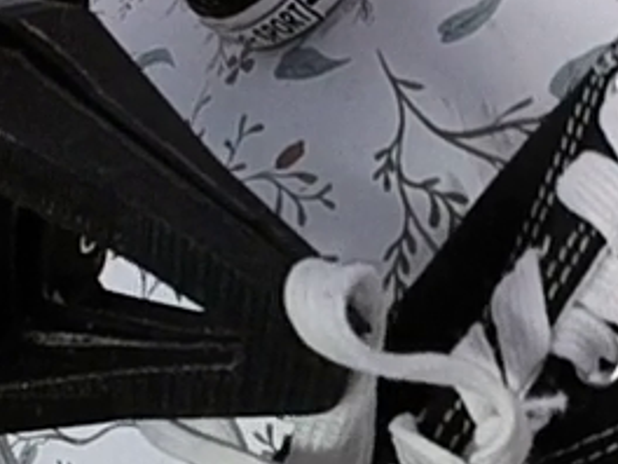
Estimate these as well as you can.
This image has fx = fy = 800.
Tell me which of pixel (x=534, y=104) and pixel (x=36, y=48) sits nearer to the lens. pixel (x=36, y=48)
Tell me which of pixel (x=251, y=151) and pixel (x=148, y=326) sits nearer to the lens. pixel (x=148, y=326)
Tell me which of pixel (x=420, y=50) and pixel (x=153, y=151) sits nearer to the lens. pixel (x=153, y=151)
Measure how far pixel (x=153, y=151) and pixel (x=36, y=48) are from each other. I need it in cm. 2.7
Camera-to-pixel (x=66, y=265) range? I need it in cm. 13.8
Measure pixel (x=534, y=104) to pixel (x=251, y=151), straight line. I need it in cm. 9.8
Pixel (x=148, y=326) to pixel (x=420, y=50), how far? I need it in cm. 12.5
